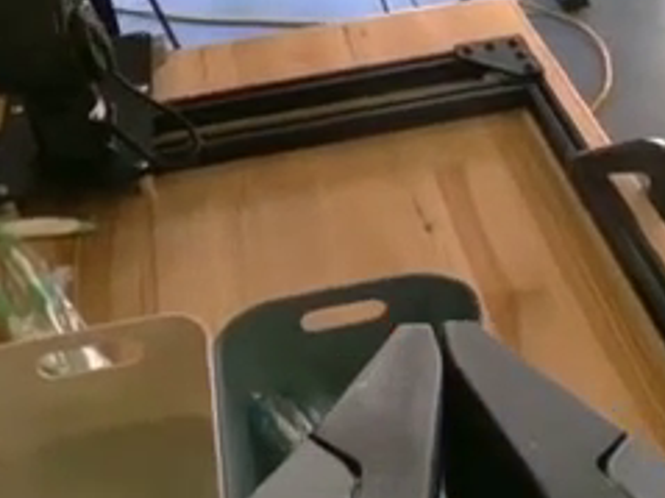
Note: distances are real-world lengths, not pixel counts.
straight-line distance pixel 594,168 to pixel 129,221 ... 34.1cm
camera-to-pixel 207,260 distance ... 63.6cm
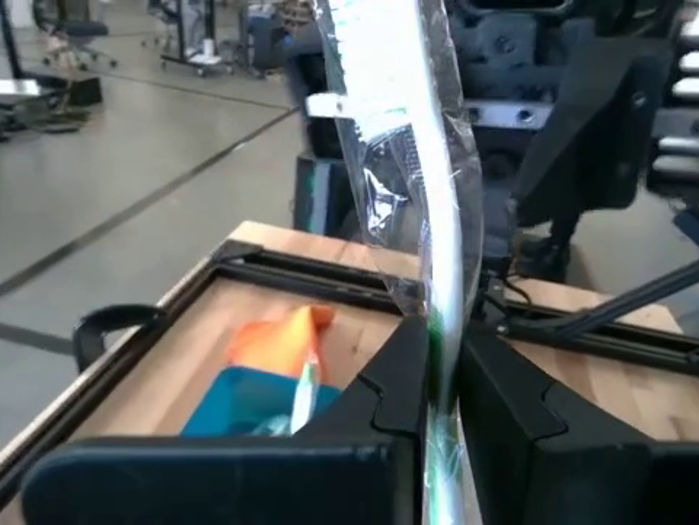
straight-line distance pixel 31,203 to pixel 53,75 ... 206.5cm
camera-to-pixel 645,400 distance ... 56.4cm
